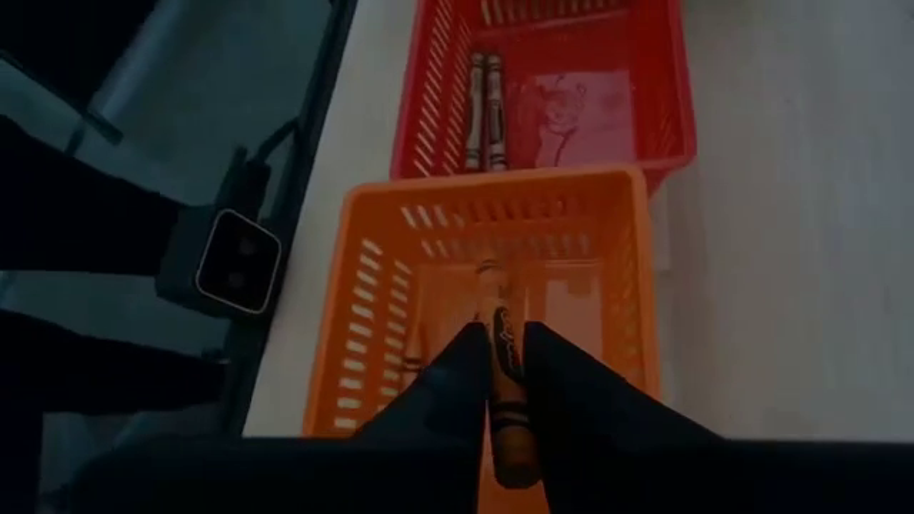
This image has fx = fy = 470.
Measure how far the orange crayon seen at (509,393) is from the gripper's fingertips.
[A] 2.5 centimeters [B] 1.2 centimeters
A
